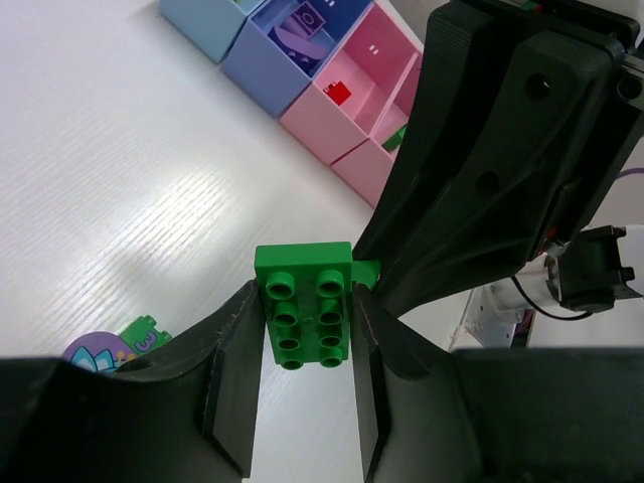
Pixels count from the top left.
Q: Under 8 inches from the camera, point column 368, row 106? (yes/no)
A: No.
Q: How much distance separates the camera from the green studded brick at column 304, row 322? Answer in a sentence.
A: From the viewpoint of this photo, the green studded brick at column 304, row 322 is 14.3 centimeters away.
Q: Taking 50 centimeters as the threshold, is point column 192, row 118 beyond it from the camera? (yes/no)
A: No.
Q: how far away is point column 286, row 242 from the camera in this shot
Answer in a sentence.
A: Point column 286, row 242 appears at a camera distance of 38.1 centimeters.
